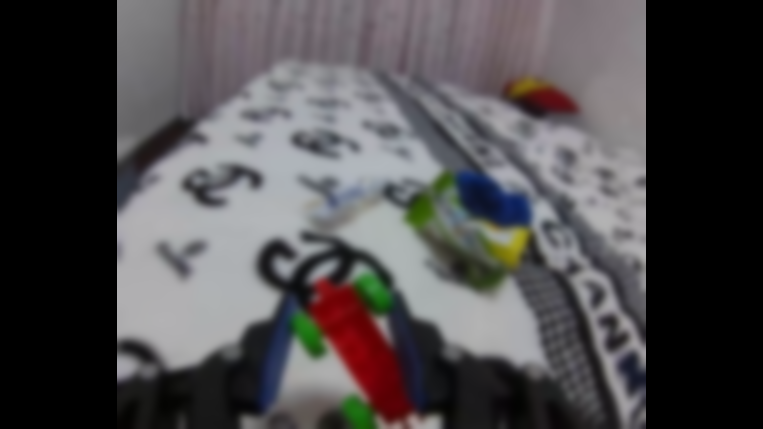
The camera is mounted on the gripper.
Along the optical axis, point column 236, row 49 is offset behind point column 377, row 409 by 64 inches.
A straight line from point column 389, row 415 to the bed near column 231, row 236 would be 9 inches long.
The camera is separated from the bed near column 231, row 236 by 10 inches.
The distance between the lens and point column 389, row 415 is 4 inches.
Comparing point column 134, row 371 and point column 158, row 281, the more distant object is point column 158, row 281.
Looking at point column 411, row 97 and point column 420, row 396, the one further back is point column 411, row 97.
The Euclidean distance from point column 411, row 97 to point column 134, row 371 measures 41 inches.
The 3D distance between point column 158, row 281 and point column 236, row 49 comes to 87 inches.
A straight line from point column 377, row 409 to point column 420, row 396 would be 2 inches long.
